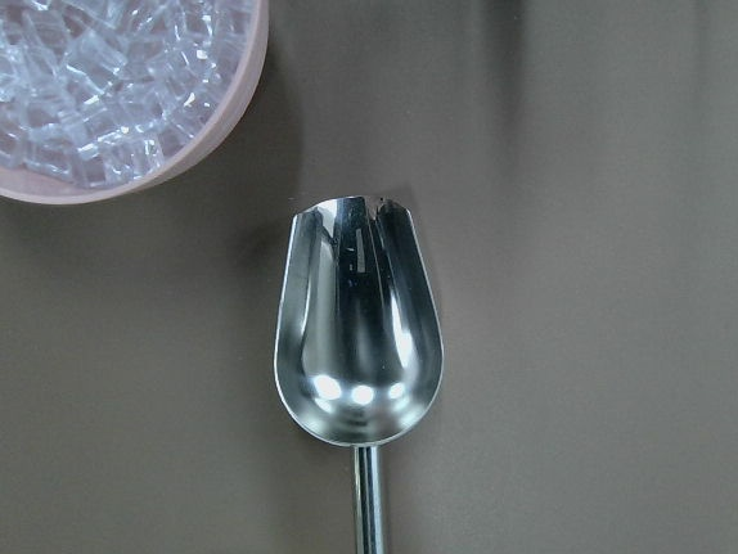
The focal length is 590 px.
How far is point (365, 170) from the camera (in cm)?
36.7
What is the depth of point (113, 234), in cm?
37.8
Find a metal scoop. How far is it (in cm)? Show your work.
Pixel: (358, 347)
Edge pixels: (286, 404), (430, 404)
Apparent size = 430 − 286 = 144 px
Physical size ≈ 8.1 cm
Depth = focal length × physical size ÷ apparent size = 590 × 8.1 ÷ 144 = 33.2 cm
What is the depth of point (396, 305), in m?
0.348
